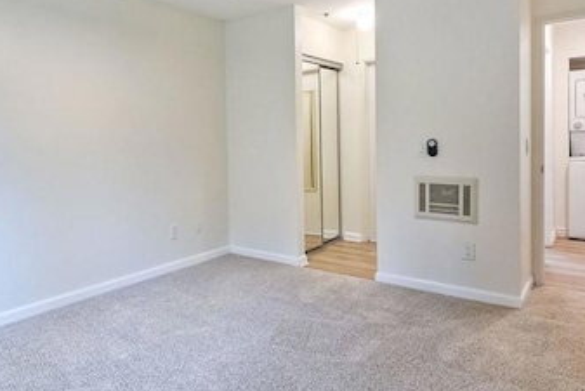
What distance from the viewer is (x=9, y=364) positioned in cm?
243

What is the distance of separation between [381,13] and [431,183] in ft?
4.67

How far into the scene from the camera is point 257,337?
2.93m

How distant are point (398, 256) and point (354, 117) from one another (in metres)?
1.97

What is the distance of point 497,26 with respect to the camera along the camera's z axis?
11.2ft

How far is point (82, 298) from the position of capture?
11.3 ft

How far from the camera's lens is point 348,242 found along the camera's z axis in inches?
221

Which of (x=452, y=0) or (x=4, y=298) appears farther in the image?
(x=452, y=0)

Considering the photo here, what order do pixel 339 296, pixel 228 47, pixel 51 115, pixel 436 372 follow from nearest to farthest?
pixel 436 372, pixel 51 115, pixel 339 296, pixel 228 47

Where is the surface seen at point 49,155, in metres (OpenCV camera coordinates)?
(-1.79, -0.29, 3.12)

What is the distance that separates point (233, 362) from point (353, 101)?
359 cm

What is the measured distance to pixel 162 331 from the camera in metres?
2.96

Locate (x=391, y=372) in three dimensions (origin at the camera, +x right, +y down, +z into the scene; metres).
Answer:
(0.47, 0.89, 2.58)

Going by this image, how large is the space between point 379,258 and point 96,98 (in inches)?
105

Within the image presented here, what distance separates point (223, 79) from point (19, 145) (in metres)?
2.28

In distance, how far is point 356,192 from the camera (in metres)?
5.58

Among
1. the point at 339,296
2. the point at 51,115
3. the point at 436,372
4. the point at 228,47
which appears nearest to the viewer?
the point at 436,372

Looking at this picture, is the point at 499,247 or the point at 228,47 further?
the point at 228,47

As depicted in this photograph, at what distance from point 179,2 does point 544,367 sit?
12.0 feet

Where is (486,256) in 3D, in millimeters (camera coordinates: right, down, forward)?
(1349, 410, 3687)

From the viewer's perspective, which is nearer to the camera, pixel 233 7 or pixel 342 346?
pixel 342 346

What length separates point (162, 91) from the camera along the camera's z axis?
13.1ft

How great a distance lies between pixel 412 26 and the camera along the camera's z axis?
3.72 meters
